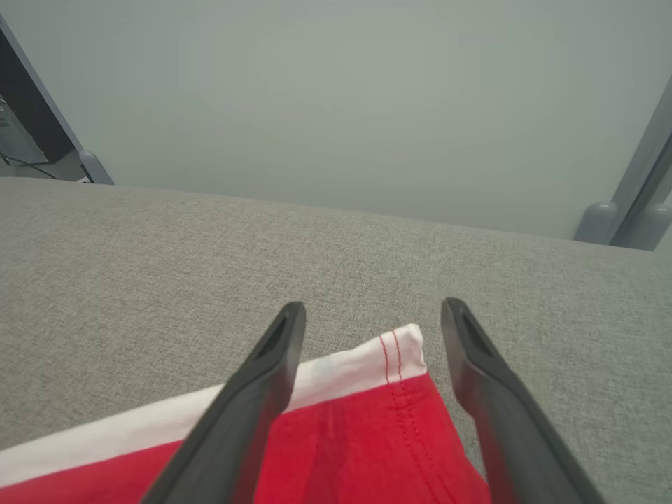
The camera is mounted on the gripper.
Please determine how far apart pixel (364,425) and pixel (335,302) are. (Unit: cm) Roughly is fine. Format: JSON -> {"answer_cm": 7}
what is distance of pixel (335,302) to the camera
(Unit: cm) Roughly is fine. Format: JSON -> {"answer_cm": 19}
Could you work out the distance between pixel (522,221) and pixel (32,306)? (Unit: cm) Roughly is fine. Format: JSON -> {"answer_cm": 56}
